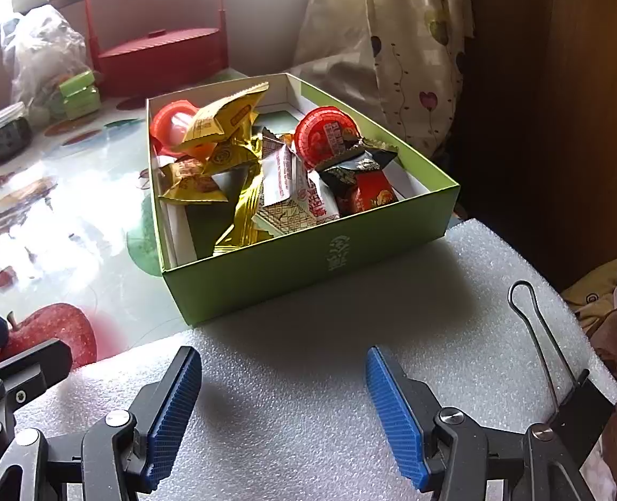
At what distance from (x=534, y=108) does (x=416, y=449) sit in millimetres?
828

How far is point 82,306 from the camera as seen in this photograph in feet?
0.462

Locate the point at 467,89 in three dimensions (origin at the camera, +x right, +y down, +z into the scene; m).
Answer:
(0.375, -0.376, 0.637)

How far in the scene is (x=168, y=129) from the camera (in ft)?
0.689

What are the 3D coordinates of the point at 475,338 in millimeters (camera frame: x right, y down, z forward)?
(77, 38, 132)

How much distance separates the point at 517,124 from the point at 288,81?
0.646 m

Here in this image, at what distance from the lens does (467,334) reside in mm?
134

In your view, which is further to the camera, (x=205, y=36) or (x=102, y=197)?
(x=205, y=36)

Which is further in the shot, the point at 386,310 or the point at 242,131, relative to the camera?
the point at 242,131

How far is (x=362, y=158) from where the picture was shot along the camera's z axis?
0.591 ft

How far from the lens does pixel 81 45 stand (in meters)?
0.347

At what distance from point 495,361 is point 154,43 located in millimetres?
530

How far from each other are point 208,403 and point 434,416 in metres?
0.081

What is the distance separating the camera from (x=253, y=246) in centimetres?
12.3

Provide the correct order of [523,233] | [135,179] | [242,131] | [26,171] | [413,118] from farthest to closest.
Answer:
1. [523,233]
2. [413,118]
3. [26,171]
4. [135,179]
5. [242,131]

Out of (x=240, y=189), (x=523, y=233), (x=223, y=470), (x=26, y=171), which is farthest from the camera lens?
(x=523, y=233)

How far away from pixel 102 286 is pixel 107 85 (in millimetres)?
424

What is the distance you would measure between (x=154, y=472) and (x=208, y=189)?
0.505 ft

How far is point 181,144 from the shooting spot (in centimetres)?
19.0

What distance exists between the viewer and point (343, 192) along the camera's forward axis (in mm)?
177

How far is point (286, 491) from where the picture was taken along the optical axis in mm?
88

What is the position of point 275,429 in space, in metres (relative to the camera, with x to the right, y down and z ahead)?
(-0.011, 0.064, 0.105)
